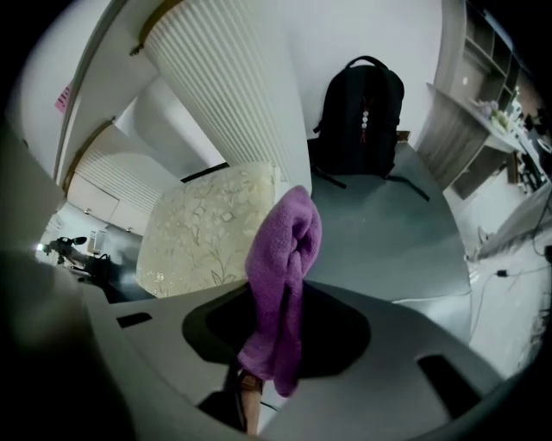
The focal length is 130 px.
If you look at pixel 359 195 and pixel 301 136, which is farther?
pixel 359 195

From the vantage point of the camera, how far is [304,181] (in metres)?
0.480

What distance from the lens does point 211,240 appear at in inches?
6.55

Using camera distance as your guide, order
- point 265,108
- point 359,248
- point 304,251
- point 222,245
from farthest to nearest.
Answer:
1. point 359,248
2. point 265,108
3. point 222,245
4. point 304,251

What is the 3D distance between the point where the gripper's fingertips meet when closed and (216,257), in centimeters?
8.7

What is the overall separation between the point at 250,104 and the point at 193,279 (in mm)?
318

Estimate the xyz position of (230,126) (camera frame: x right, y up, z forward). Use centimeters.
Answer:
(-10.2, 20.1, 23.9)

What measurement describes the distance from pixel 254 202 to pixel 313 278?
1.506 feet

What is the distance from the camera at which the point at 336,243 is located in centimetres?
52.8

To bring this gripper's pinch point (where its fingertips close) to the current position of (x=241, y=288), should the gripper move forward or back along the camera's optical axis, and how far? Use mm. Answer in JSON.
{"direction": "back", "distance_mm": 29}

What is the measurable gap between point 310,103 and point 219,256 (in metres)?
0.684

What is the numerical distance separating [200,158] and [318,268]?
37.96 inches

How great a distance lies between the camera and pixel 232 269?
14.3 cm

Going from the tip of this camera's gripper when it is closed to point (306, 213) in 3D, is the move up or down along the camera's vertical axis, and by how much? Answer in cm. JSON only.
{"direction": "up", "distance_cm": 5.7}

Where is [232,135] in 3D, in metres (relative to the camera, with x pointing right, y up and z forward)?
(-0.104, 0.191, 0.261)

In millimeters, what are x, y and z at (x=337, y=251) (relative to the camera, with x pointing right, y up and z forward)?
(252, -136, 514)

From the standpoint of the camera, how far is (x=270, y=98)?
207mm

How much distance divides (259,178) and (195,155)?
0.842 m

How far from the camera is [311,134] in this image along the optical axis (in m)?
0.610

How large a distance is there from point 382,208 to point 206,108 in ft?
2.388

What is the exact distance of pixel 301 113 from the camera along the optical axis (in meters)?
0.282

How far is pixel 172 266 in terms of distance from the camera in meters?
0.170

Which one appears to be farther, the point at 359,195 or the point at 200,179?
the point at 359,195

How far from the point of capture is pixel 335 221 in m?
0.564

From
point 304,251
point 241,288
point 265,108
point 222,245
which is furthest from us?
point 265,108

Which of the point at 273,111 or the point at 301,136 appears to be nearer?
the point at 273,111

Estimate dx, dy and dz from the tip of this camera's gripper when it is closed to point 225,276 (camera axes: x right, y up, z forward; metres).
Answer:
(-0.055, -0.015, 0.035)
